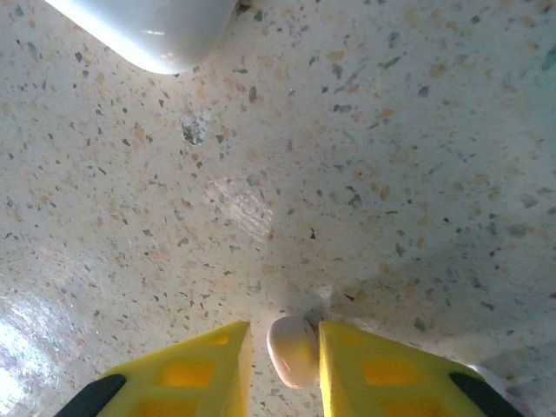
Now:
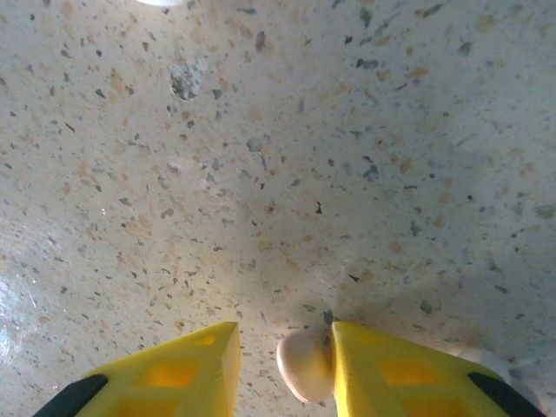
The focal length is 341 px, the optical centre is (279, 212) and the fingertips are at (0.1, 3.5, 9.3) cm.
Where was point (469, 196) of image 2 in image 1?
[445, 219]
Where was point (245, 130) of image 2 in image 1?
[244, 168]
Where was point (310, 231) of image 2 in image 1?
[307, 255]
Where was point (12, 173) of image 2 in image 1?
[56, 211]
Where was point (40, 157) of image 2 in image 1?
[78, 197]
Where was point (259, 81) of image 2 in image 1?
[253, 126]
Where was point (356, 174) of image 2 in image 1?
[342, 202]
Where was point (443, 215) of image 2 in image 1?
[424, 237]
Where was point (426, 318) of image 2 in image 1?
[421, 336]
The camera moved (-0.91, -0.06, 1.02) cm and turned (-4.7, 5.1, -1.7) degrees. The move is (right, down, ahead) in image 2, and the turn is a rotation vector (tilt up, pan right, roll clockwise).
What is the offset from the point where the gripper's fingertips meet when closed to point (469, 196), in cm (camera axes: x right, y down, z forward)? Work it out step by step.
In image 1: (445, 219)
Lens distortion: small
Without the rotation = (445, 219) rotated by (4.7, -5.1, 1.7) degrees = (409, 196)
Parallax in x = 409 - 469 = -60 px
Pixels from centre = 409 - 279 = 130 px
Depth = (focal length * move right - pixels from centre * move ahead) / parallax = (341 * (-0.91) - 130 * 1.02) / (-60) = (-310.31 - 132.6) / (-60) = -442.91 / (-60) = 7.4 cm
Right of the camera = (x - centre x) * depth / focal length = (469 - 279) * 7.4 / 341 = 4.1 cm
Down from the camera = (y - centre y) * depth / focal length = (196 - 212) * 7.4 / 341 = -0.3 cm
Offset = (right, down, depth) - fingertips = (4.1, -0.3, 7.4) - (0.1, 3.5, 9.3) = (4.0, -3.8, -1.9) cm
Between the fingers? no
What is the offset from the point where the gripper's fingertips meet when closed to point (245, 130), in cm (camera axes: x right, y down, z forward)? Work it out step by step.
In image 1: (244, 168)
Lens distortion: small
Without the rotation = (244, 168) rotated by (4.7, -5.1, 1.7) degrees = (214, 137)
Parallax in x = 214 - 245 = -31 px
Pixels from centre = 214 - 279 = -65 px
Depth = (focal length * move right - pixels from centre * move ahead) / parallax = (341 * (-0.91) - (-65) * 1.02) / (-31) = (-310.31 - (-66.3)) / (-31) = -244.01 / (-31) = 7.9 cm
Right of the camera = (x - centre x) * depth / focal length = (245 - 279) * 7.9 / 341 = -0.8 cm
Down from the camera = (y - centre y) * depth / focal length = (130 - 212) * 7.9 / 341 = -1.9 cm
Offset = (right, down, depth) - fingertips = (-0.8, -1.9, 7.9) - (0.1, 3.5, 9.3) = (-0.9, -5.4, -1.4) cm
Between the fingers? no
